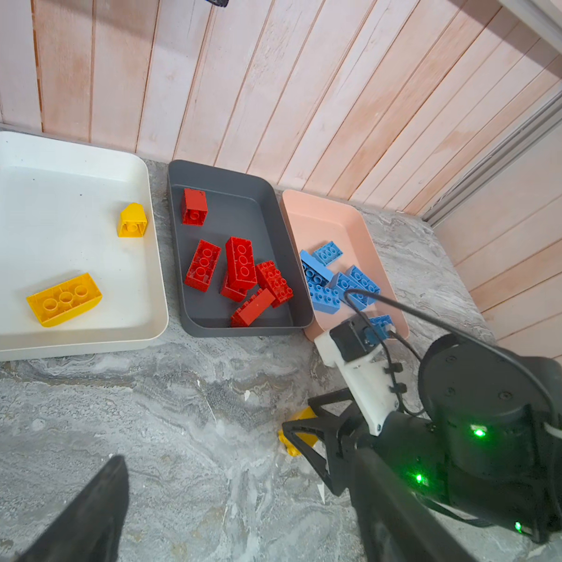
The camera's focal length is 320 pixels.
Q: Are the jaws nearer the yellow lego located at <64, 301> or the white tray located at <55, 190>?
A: yellow lego
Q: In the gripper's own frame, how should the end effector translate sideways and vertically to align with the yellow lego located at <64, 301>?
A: left 18.6 cm and down 7.4 cm
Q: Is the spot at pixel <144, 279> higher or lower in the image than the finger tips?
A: higher
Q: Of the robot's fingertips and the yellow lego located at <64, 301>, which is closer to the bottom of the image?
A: the robot's fingertips
